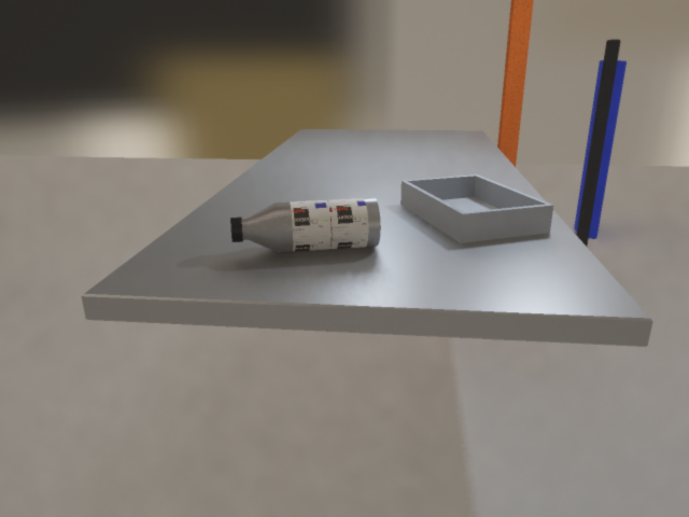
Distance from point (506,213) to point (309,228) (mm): 259
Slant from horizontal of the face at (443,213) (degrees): 90
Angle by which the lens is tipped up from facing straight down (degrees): 69
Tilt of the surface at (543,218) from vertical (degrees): 0
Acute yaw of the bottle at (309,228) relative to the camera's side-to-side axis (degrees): 9
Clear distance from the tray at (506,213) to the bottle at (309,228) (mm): 102
